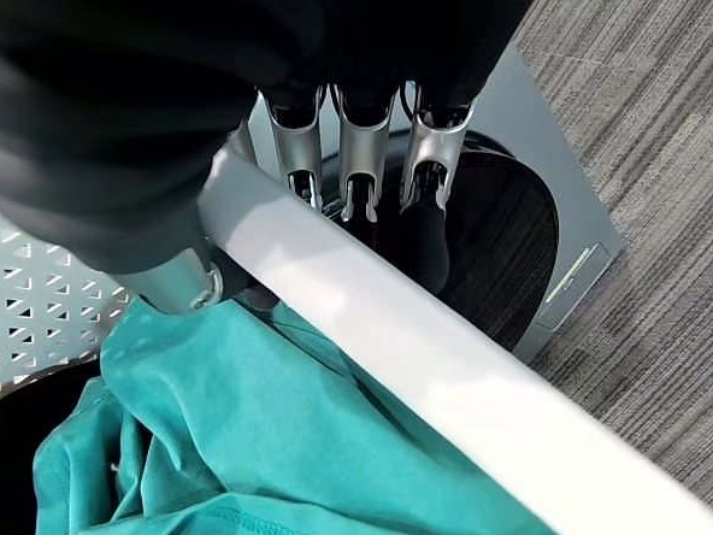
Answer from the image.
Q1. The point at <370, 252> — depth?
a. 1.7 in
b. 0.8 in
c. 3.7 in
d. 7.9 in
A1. c

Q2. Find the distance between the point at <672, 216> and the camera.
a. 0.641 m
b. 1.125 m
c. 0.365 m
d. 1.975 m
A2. a

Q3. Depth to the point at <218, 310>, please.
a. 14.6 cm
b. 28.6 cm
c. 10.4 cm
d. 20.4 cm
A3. a

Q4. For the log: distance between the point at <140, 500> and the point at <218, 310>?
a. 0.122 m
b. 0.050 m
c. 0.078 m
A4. c

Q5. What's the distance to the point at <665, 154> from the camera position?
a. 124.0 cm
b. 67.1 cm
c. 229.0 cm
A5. b

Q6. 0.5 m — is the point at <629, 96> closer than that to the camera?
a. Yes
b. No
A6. b

